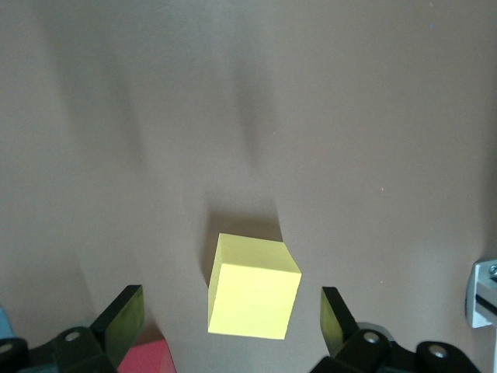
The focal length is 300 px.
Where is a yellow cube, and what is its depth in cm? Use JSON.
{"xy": [256, 275], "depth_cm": 22.4}
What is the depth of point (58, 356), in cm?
9.4
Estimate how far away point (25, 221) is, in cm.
25.2
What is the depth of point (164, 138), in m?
0.251
